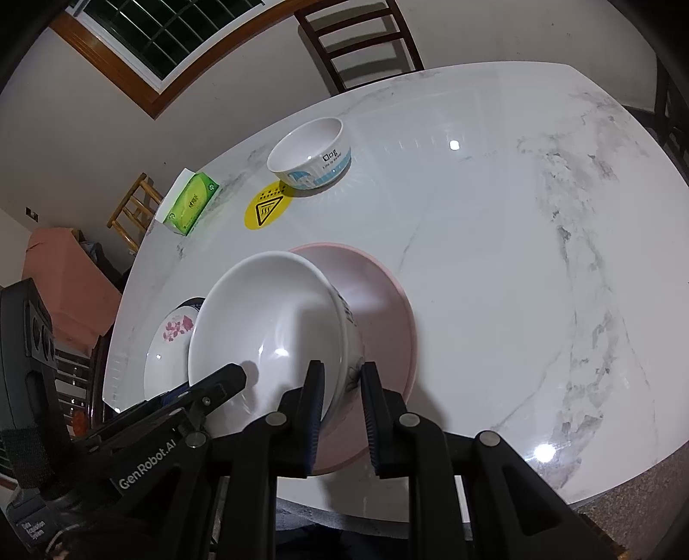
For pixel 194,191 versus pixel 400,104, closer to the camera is pixel 400,104.
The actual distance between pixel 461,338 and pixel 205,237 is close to 45.1 cm.
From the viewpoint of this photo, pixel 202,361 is 15.8 cm away.
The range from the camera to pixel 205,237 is 44.1 cm.
